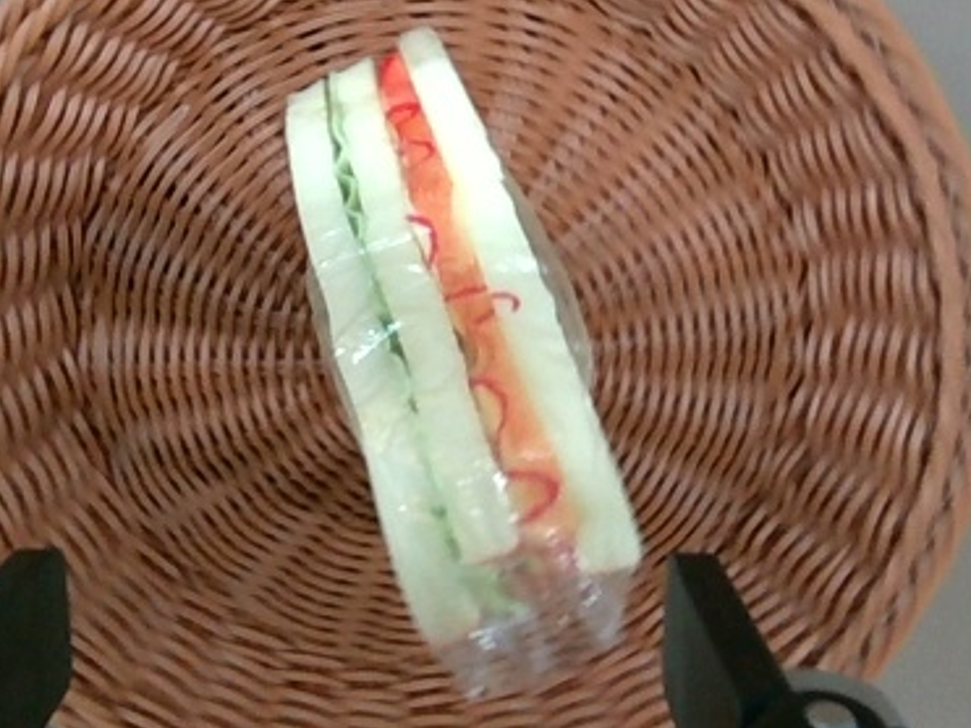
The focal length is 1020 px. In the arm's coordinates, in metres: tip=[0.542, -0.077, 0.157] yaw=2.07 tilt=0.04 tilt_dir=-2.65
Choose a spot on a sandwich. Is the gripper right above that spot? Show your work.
Sandwich: pixel (443, 333)
Going straight down, the gripper lands at: (387, 479)
Offset right in the picture ≈ 0.011 m
Offset up in the picture ≈ 0.027 m
Picture right, in the arm's axes = (cos(yaw), sin(yaw)) = (cos(2.07), sin(2.07)) = (-0.479, 0.878)
Picture up, in the arm's axes = (-sin(yaw), cos(yaw)) = (-0.878, -0.479)
Move = offset right × picture right + offset up × picture up = 0.011 × (-0.479, 0.878) + 0.027 × (-0.878, -0.479) = (-0.029, -0.003) m
Target = tip + move = (0.542, -0.077) + (-0.029, -0.003) = (0.513, -0.080) m
Length of the move = √((-0.029)² + (-0.003)²) = 0.029 m
Lined up (within 0.02 m)? 0.029 ≥ 0.02, so no
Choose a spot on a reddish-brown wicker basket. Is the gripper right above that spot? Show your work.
Reddish-brown wicker basket: pixel (129, 260)
Going straight down, the gripper lands at: (387, 479)
Offset right in the picture ≈ -0.082 m
Offset up in the picture ≈ 0.031 m
Picture right, in the arm's axes = (cos(yaw), sin(yaw)) = (cos(2.07), sin(2.07)) = (-0.479, 0.878)
Picture up, in the arm's axes = (-sin(yaw), cos(yaw)) = (-0.878, -0.479)
Move = offset right × picture right + offset up × picture up = -0.082 × (-0.479, 0.878) + 0.031 × (-0.878, -0.479) = (0.012, -0.087) m
Target = tip + move = (0.542, -0.077) + (0.012, -0.087) = (0.554, -0.164) m
Length of the move = √(0.012² + (-0.087)²) = 0.088 m
Lined up (within 0.02 m)? 0.088 ≥ 0.02, so no
